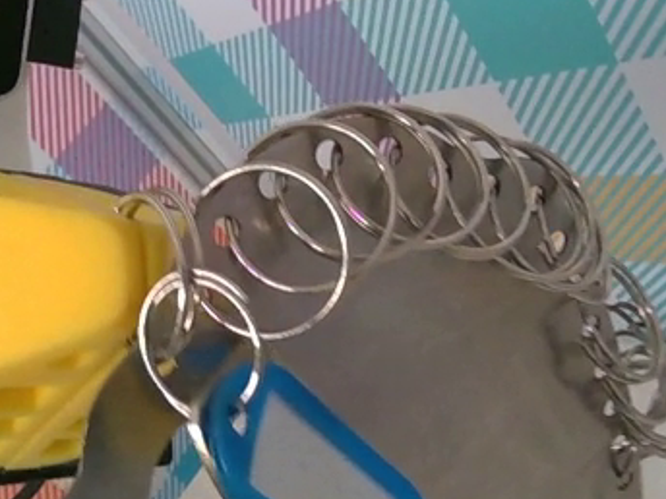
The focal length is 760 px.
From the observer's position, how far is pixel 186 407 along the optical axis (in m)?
0.103

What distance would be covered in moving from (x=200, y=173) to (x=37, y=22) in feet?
2.282

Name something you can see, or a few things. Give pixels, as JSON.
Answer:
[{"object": "keyring", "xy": [618, 362]}, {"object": "key", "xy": [322, 498]}, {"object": "little ring", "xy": [200, 339]}]

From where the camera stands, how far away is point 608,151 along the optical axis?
519 millimetres

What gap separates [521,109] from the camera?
0.531m

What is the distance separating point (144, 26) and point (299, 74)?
184 millimetres

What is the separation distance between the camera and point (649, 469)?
549 mm

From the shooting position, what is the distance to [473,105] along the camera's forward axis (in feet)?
1.821

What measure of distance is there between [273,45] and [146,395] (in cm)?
55.8

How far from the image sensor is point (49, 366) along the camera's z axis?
0.099 meters

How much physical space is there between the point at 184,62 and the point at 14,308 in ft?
2.223

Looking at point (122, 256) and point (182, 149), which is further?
point (182, 149)

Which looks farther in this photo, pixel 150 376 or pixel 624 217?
pixel 624 217

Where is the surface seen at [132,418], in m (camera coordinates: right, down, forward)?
(-0.029, 0.024, 0.106)

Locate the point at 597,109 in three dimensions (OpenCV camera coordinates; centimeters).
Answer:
(16.1, -8.5, 49.6)

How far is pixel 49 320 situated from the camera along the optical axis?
97 mm

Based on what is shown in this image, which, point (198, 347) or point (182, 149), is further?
point (182, 149)

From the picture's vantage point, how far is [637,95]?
18.50 inches
